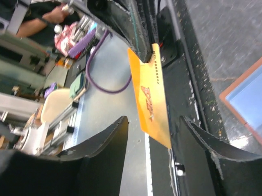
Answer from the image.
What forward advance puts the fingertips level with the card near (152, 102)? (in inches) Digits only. 0.4
